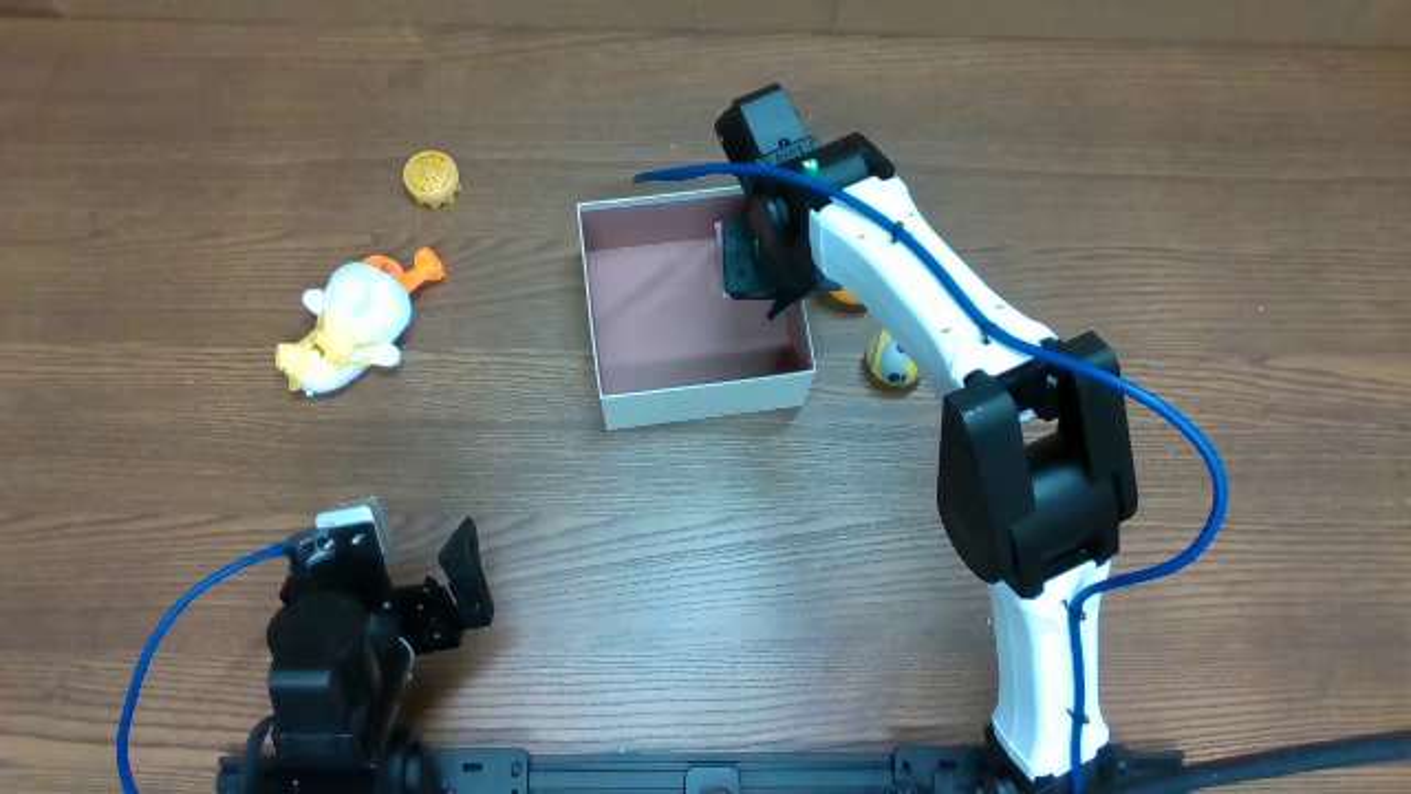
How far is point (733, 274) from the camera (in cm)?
83.2
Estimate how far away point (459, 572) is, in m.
0.731
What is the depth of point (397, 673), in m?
0.681
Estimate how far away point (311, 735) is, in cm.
60.1
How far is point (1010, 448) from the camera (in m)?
0.517
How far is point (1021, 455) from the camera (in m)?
0.521
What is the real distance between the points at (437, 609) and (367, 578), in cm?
5.7
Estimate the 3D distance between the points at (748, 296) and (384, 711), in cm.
42.1
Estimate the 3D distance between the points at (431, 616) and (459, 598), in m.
0.026
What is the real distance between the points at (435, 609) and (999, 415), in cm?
42.3
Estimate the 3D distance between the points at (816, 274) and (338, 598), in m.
0.447
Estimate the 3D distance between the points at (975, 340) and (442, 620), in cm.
42.5
